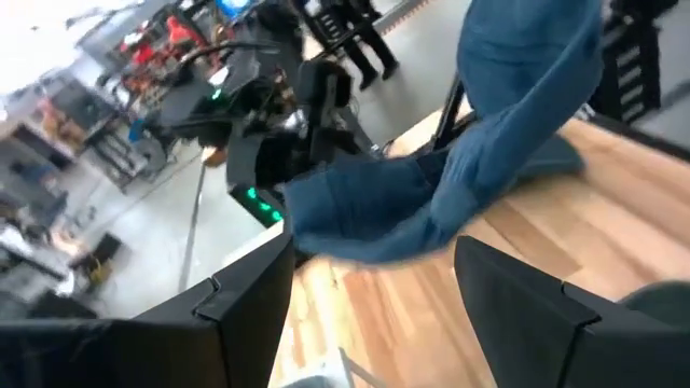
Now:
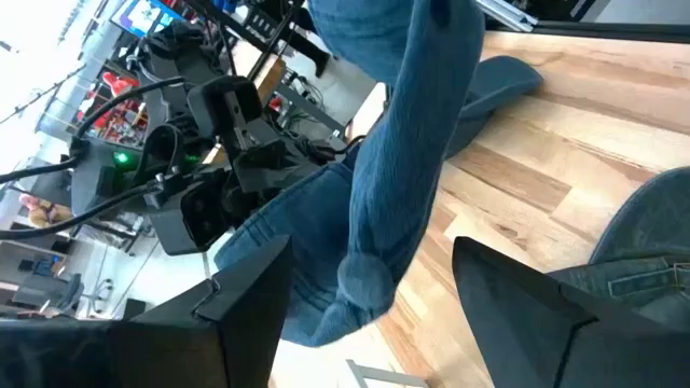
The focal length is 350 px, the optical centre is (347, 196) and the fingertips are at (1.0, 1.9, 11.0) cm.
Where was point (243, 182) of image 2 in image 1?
[312, 150]
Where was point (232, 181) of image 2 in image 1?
[301, 146]
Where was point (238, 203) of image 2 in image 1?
[298, 166]
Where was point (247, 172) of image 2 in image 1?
[319, 144]
